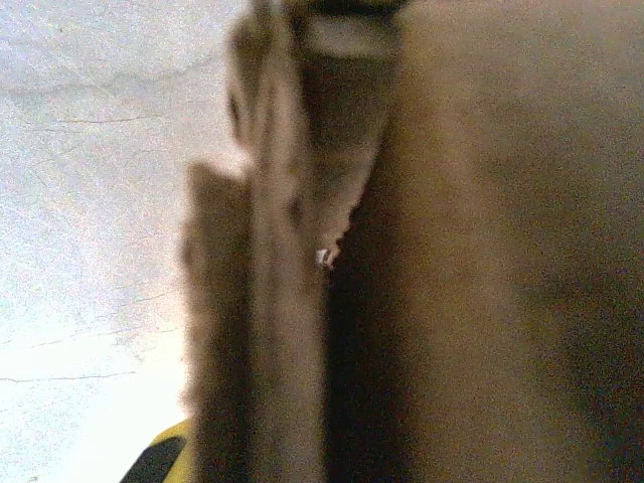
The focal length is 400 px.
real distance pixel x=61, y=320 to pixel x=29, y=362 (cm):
2.1
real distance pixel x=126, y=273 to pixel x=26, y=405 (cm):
7.1
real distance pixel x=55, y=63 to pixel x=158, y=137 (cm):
4.8
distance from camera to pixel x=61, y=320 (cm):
17.6
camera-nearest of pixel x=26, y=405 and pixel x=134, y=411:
pixel x=26, y=405
